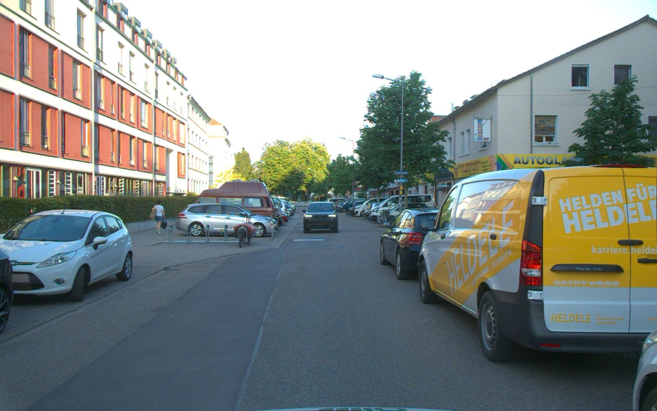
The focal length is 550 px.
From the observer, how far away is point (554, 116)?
3323 cm

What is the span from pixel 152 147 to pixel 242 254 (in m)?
39.0

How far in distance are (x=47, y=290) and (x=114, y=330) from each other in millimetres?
2267

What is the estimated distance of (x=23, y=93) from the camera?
2950 centimetres

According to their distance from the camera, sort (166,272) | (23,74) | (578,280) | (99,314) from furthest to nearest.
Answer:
(23,74) → (166,272) → (99,314) → (578,280)

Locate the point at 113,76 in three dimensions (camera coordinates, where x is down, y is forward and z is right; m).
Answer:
(-9.23, 42.61, -17.01)

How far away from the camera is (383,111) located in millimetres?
35137

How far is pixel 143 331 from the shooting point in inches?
279

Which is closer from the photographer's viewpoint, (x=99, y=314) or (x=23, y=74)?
(x=99, y=314)

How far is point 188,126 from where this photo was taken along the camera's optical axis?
6847cm

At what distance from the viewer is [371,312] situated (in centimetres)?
795

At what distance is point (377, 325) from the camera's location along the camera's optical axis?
717 centimetres

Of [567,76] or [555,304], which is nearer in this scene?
[555,304]

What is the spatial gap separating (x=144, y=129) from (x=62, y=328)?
1802 inches

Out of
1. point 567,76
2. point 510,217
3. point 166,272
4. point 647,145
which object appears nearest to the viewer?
point 510,217

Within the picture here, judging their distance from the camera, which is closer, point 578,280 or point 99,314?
point 578,280

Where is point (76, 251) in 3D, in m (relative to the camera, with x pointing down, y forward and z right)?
(0.80, 9.46, -4.40)

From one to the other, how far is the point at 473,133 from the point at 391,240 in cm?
2870

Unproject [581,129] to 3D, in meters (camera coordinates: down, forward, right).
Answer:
(-3.64, 29.24, 13.12)

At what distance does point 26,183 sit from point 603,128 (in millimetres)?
30448

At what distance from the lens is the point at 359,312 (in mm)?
7907

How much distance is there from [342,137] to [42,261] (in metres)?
56.4

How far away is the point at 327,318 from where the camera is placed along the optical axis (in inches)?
294
